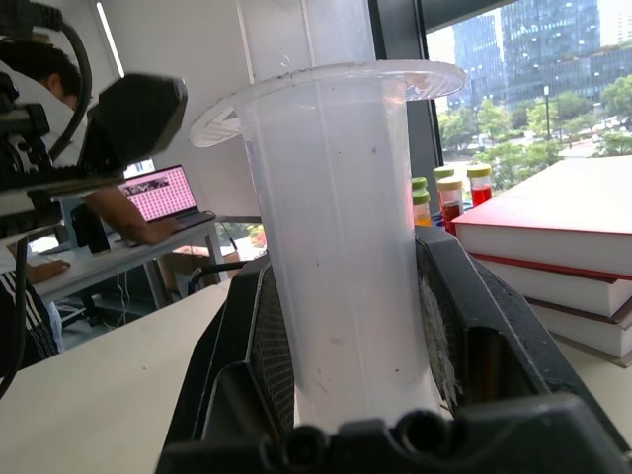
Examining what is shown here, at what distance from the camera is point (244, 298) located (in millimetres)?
76

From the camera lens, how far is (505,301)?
6.3 cm

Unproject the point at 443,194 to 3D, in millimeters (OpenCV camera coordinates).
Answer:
(181, -56, 532)

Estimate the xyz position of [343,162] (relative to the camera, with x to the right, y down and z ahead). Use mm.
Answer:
(6, -13, 72)

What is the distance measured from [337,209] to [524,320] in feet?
0.118

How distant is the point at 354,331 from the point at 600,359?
32.2 centimetres

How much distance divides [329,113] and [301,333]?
0.044 meters

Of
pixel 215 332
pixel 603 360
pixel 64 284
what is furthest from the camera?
pixel 64 284

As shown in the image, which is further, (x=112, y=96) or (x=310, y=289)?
(x=112, y=96)

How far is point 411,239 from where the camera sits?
0.081 m

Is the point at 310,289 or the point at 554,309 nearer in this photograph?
the point at 310,289

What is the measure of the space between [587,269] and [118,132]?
0.312m

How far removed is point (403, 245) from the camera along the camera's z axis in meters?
0.079

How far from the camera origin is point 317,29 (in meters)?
0.072

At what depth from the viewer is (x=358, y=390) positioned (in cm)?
8.3

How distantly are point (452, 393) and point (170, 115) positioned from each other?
131 millimetres

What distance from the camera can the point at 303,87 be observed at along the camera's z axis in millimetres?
69

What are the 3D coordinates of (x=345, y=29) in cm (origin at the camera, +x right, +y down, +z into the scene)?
(0.7, -3.9, 7.4)

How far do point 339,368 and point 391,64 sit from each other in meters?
0.060

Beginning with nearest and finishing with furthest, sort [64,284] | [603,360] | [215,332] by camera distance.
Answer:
[215,332] < [603,360] < [64,284]

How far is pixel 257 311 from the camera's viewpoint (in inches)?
2.88

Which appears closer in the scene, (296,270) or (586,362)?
(296,270)

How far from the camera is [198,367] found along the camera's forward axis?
61 mm
